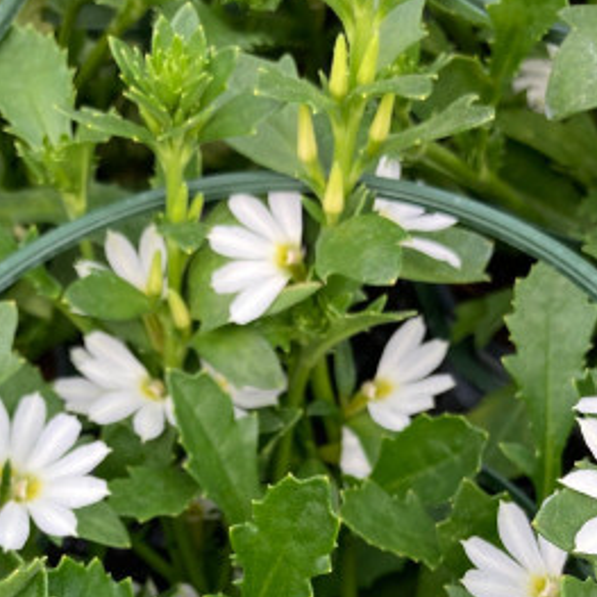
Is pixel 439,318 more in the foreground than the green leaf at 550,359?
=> Nope
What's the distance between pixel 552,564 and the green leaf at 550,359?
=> Roughly 5.0 centimeters.
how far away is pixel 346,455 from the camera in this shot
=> I'd estimate 47.8 centimeters.
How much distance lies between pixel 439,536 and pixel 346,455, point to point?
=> approx 5.0 centimeters
